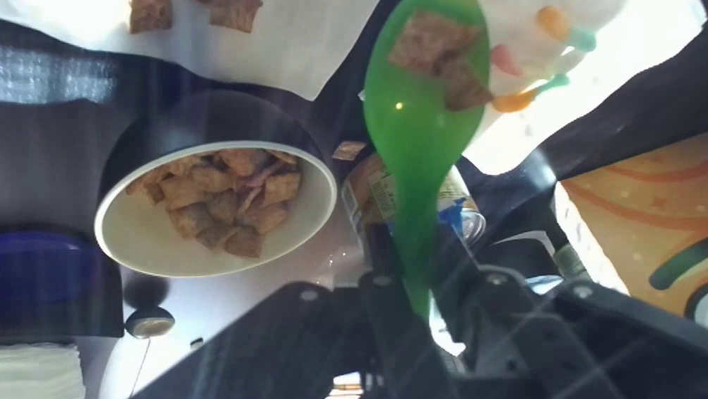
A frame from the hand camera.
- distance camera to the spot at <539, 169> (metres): 0.446
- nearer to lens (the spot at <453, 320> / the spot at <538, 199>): spot at <453, 320>
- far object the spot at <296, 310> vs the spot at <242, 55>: spot at <242, 55>
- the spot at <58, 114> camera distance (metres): 0.243
